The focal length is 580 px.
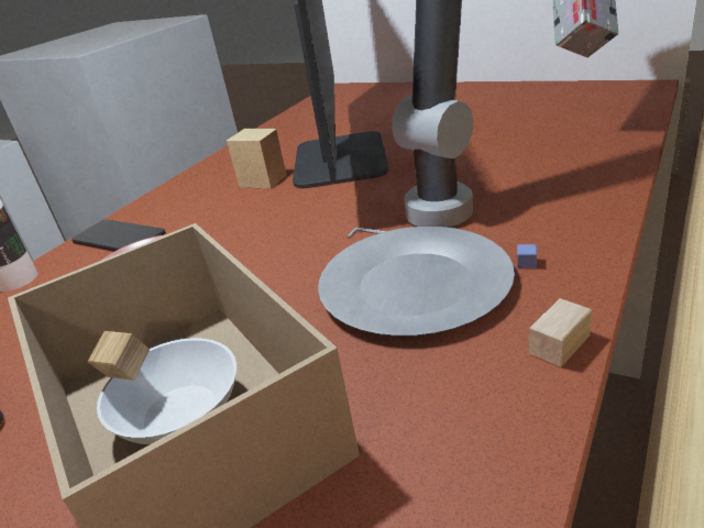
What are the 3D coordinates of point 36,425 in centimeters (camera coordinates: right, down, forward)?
(-32.0, 16.4, 58.7)

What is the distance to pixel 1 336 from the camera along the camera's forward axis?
2.428 feet

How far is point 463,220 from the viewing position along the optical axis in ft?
2.64

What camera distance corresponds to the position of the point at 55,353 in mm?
616

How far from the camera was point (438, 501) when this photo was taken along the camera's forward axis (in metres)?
0.45

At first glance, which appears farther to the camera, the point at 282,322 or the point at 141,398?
the point at 141,398

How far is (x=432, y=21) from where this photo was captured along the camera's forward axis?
2.284 ft

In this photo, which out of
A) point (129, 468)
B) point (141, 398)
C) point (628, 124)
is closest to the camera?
point (129, 468)

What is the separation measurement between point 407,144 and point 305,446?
459 mm

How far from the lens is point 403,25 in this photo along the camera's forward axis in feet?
4.61

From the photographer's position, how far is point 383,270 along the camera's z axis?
0.73 m

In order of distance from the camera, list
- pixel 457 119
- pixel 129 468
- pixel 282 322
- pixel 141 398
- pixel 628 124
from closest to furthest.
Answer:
pixel 129 468 < pixel 282 322 < pixel 141 398 < pixel 457 119 < pixel 628 124

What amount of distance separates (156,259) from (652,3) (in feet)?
3.54

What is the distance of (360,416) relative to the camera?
20.94 inches

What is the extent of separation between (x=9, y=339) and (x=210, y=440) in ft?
1.56

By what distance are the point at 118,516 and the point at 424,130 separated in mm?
551

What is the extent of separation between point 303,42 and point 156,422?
2.162 feet

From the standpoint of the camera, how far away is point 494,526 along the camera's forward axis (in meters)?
0.42

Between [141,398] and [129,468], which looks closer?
[129,468]

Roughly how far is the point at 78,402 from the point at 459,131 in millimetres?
550

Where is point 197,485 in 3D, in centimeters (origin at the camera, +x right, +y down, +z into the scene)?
(-10.8, 15.5, 40.5)

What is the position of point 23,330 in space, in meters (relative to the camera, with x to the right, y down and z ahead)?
(-0.294, 0.060, 0.517)

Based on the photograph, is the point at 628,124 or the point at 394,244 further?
the point at 628,124
